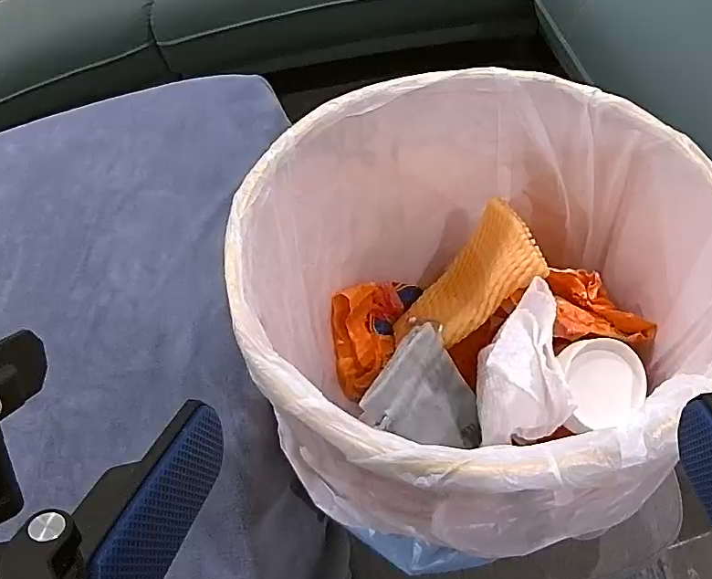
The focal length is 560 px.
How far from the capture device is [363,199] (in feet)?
1.164

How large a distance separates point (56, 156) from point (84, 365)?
26.4 cm

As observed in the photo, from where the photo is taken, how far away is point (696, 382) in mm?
176

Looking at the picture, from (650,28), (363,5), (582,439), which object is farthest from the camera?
(363,5)

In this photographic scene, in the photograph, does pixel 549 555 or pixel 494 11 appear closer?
pixel 549 555

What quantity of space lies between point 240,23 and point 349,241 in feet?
2.268

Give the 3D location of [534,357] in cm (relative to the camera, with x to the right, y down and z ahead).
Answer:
(8.8, 3.5, 27.1)

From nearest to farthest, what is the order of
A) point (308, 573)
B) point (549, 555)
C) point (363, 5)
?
1. point (308, 573)
2. point (549, 555)
3. point (363, 5)

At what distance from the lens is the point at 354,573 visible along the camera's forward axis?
380mm

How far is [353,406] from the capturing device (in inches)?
14.88

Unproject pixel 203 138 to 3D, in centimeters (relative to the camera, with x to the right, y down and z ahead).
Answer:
(-13.4, -12.6, 46.3)

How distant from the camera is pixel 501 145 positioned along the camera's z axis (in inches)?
13.39

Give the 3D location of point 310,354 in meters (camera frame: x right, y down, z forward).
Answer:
(-0.028, 0.040, 0.345)

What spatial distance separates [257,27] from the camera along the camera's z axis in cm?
88.9

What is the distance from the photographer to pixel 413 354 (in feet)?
1.062

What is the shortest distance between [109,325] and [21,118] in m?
0.874

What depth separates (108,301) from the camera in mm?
372

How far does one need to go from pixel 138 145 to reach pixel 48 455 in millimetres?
287

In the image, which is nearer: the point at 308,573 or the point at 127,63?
the point at 308,573

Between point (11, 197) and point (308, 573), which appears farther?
point (11, 197)

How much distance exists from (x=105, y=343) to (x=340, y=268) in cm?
16.8

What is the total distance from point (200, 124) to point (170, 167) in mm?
55

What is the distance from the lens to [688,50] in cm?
51.5
